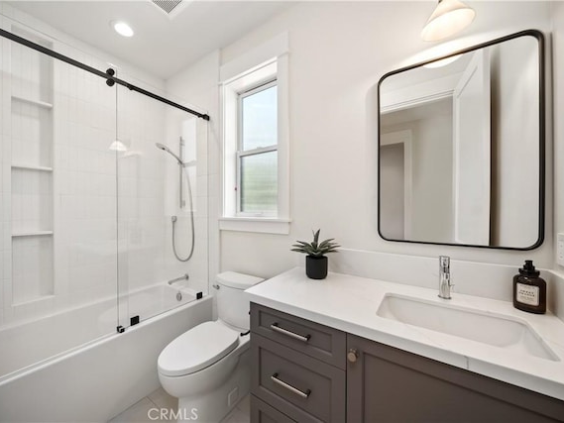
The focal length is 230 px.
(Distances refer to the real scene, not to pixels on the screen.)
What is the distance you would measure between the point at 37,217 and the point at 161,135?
1.10 m

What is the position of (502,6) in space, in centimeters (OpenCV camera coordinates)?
(92, -86, 101)

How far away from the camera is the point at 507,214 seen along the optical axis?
1.00 m

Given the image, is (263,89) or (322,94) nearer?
(322,94)

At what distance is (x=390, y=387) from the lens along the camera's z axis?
2.46 feet

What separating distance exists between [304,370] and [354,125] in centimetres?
125

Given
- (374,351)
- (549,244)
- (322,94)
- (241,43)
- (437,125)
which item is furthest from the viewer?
(241,43)

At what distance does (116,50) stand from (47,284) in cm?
198

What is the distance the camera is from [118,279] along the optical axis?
1.76 metres

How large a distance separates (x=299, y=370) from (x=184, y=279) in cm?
151

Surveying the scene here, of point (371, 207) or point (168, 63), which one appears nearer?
point (371, 207)

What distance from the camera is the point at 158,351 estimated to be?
1571mm

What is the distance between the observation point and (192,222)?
2095mm

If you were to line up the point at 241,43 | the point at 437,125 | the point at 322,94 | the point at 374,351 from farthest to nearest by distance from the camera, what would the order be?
the point at 241,43, the point at 322,94, the point at 437,125, the point at 374,351

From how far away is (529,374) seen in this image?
569 millimetres

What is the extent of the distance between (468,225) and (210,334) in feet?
4.89

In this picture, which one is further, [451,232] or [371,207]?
[371,207]

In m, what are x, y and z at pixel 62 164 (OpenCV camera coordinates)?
(-1.70, -0.36, 1.70)

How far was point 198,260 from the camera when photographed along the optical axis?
207cm

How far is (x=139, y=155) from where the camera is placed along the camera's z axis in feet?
6.35

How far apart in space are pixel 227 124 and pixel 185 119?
42cm

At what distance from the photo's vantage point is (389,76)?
4.06 ft

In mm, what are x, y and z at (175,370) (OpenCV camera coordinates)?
(-528, 781, 1110)
